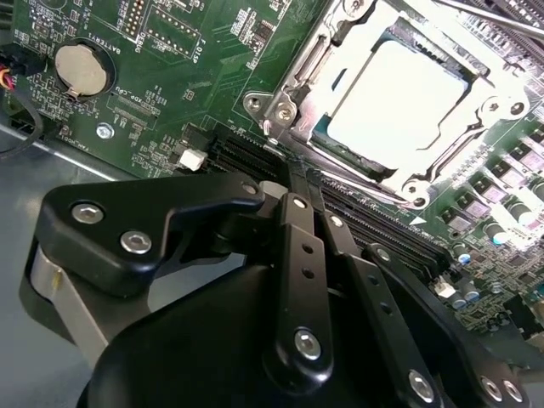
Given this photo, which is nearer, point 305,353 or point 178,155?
point 305,353

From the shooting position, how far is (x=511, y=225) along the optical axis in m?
0.17

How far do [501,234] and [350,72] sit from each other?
0.369ft

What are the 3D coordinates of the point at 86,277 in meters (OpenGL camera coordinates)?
(-0.038, -0.016, -0.069)

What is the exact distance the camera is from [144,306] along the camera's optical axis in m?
0.07

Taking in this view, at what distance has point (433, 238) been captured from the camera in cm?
18.0

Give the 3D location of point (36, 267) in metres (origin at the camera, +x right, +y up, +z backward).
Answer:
(-0.052, -0.014, -0.074)

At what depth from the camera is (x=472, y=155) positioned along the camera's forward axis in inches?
5.93

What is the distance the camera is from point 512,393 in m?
0.08

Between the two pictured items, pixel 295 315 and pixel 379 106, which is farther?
pixel 379 106

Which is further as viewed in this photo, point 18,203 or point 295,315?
point 18,203

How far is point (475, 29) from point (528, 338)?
0.552 feet

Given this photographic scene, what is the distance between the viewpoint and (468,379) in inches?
3.06

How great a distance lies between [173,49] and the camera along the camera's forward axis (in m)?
0.13

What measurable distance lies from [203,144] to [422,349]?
0.10 meters

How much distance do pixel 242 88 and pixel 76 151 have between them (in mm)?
85

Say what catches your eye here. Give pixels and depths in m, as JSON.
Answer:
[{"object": "green motherboard", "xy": [196, 76], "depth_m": 0.138}, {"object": "cpu cover", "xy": [299, 76], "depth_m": 0.130}]

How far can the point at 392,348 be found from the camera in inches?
2.74
